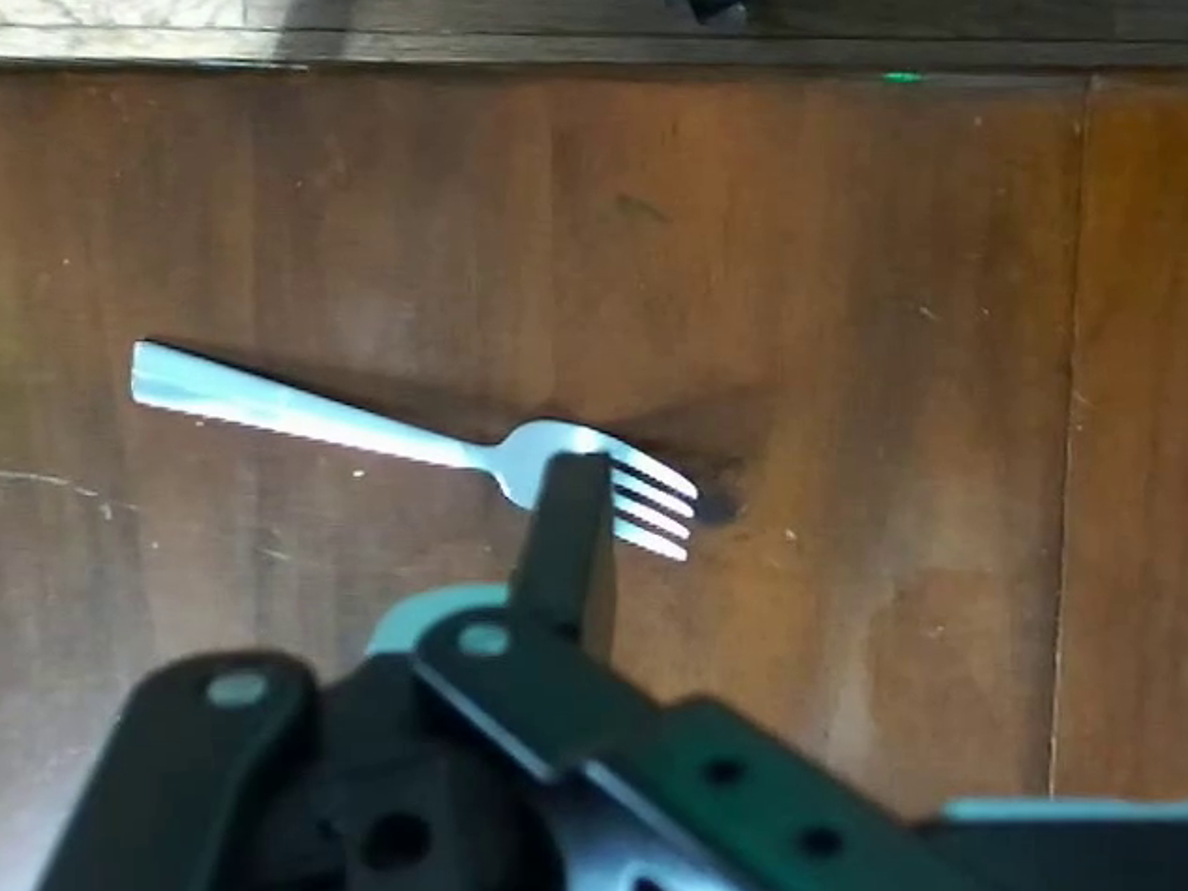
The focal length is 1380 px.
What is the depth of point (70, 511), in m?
0.440
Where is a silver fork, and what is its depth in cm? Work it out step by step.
Position in the image: (182, 381)
Endpoints: (134, 348), (694, 511)
Apparent size = √((694 - 134)² + (511 - 348)²) = 583 px
Actual size ≈ 18.2 cm
Distance = focal length × actual size / apparent size = 1380 × 18.2 / 583 = 43.1 cm
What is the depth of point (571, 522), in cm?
13.7
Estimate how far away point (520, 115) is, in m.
0.382
